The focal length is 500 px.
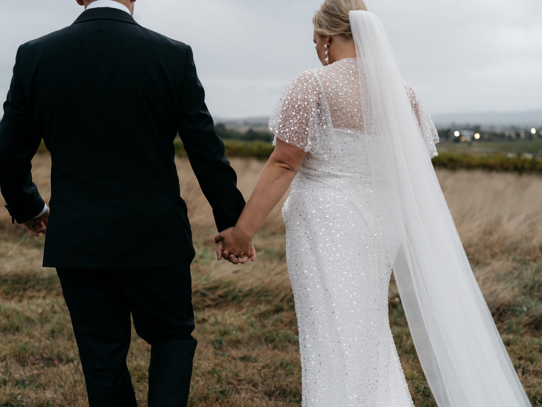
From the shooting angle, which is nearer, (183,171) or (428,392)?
(428,392)

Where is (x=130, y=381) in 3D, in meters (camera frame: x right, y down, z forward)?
(-0.64, 0.81, 2.30)

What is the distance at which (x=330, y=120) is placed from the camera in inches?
89.8

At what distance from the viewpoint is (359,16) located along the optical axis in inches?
89.4

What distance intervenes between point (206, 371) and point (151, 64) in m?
2.36

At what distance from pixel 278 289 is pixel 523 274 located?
268 cm

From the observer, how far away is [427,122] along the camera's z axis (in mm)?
2596

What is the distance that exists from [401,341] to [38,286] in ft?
12.2

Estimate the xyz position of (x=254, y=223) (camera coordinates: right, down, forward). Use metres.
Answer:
(-0.08, 0.10, 2.42)

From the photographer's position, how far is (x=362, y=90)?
2293mm

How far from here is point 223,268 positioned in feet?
18.3

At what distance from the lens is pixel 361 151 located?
7.65 ft

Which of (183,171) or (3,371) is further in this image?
(183,171)

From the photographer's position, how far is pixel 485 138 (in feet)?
35.9

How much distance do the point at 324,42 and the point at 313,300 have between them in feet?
4.02

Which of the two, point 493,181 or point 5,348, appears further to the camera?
point 493,181

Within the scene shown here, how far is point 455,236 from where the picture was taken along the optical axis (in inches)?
95.9

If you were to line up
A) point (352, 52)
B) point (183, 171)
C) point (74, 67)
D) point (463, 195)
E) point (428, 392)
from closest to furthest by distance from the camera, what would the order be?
point (74, 67) → point (352, 52) → point (428, 392) → point (463, 195) → point (183, 171)

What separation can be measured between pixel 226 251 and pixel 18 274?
387 cm

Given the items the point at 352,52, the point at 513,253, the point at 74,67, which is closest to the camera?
the point at 74,67

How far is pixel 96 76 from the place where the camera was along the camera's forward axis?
1.98 meters

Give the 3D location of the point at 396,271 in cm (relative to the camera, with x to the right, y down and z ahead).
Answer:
(61, 33, 243)

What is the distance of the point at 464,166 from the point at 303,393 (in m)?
11.5
